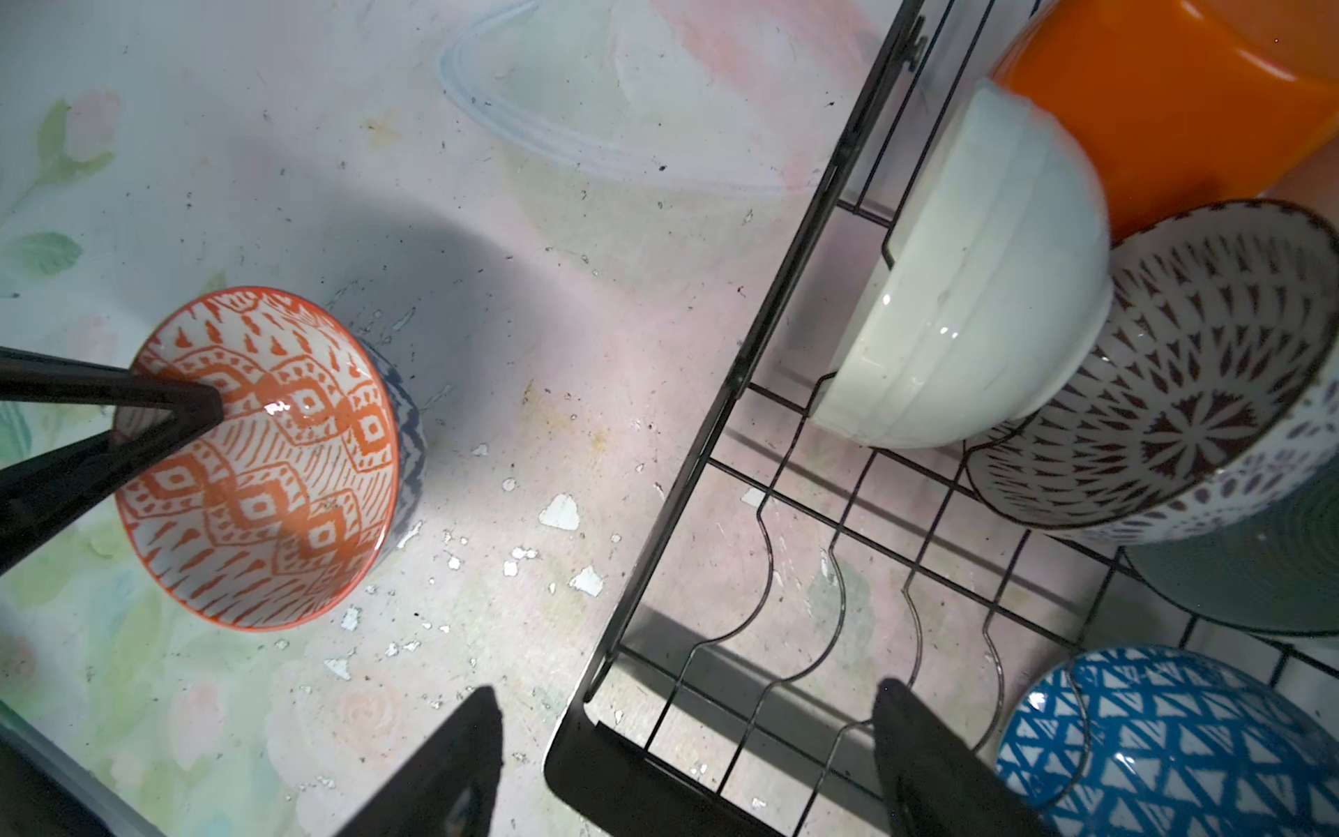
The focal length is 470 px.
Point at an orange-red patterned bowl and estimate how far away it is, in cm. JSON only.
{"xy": [258, 518], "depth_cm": 20.4}
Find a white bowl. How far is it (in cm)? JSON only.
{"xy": [973, 326], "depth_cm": 13.1}
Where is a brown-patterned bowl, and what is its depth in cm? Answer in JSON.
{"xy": [1188, 425], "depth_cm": 17.1}
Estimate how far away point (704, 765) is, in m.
0.230
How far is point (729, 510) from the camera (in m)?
0.239
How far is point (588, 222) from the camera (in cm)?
26.3
